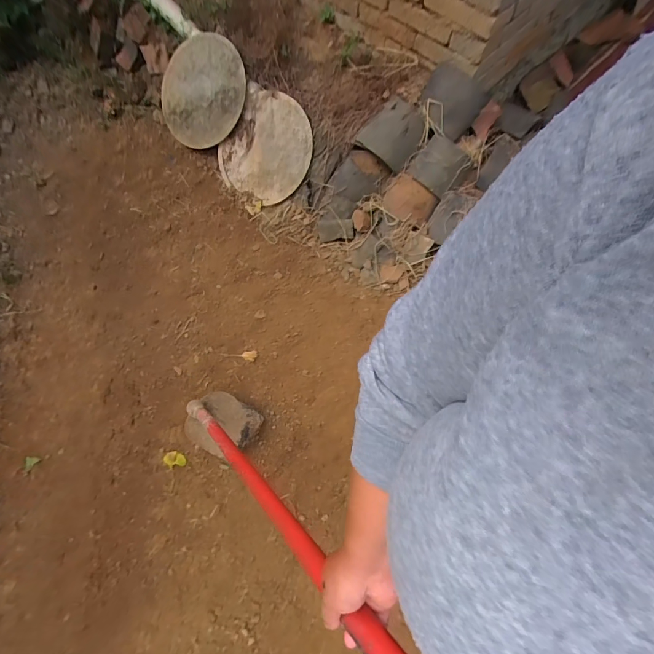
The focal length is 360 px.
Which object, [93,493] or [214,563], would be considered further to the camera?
[93,493]

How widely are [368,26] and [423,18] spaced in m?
0.198

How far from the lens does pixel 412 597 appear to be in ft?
0.604

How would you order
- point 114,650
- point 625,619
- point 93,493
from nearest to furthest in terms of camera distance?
1. point 625,619
2. point 114,650
3. point 93,493

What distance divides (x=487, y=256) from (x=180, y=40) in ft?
5.281

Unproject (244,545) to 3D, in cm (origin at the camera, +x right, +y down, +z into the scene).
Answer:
(-23.2, 61.8, 101.0)

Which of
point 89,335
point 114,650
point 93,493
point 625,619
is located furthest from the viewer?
point 89,335

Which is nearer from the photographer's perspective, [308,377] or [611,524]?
[611,524]

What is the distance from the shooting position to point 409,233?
119.6 centimetres

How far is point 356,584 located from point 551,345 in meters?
0.328

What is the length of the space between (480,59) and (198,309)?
1.158 meters

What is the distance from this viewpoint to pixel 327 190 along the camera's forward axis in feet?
4.073

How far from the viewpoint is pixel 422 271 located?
48.03 inches

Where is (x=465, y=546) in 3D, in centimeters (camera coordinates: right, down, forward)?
(6.2, 9.9, 16.1)

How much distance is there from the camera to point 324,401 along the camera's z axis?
112.1 centimetres

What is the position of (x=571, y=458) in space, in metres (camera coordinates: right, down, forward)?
(0.089, 0.048, 0.130)

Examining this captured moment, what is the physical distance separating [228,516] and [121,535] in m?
0.308

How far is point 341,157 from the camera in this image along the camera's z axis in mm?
1191

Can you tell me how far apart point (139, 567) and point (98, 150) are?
58.01 inches

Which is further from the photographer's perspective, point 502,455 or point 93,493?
point 93,493

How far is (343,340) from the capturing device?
1172 millimetres

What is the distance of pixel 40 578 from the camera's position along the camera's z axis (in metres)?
1.059

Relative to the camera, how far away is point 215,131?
1.310 metres
